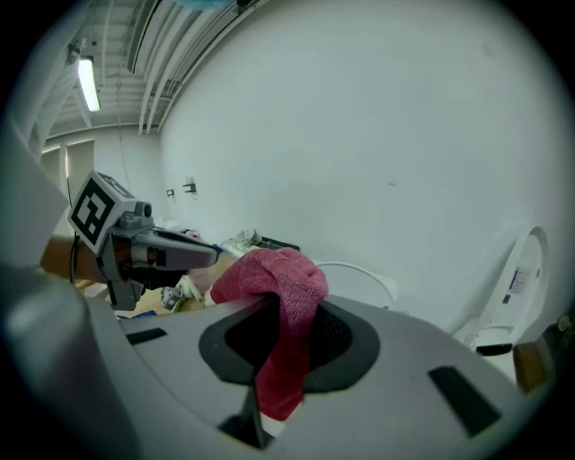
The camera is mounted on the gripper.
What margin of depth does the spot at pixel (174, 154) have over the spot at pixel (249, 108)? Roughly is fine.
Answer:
about 0.90 m
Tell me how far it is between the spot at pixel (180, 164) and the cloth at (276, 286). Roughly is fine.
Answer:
about 2.27 m
